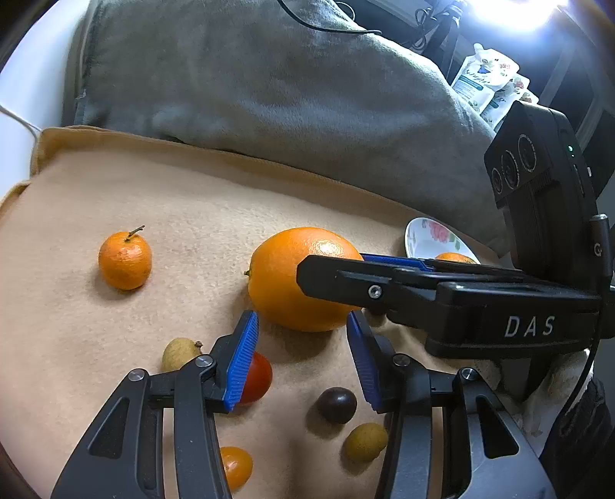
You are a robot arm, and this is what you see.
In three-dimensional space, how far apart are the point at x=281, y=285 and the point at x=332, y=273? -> 3.3 cm
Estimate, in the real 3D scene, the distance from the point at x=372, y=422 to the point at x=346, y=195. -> That's roughly 22.1 cm.
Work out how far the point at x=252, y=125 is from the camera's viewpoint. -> The point at x=252, y=125 sits about 18.7 cm away.
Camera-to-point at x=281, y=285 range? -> Looks like 11.8 cm.
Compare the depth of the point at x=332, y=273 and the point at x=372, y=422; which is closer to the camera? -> The point at x=332, y=273 is closest.
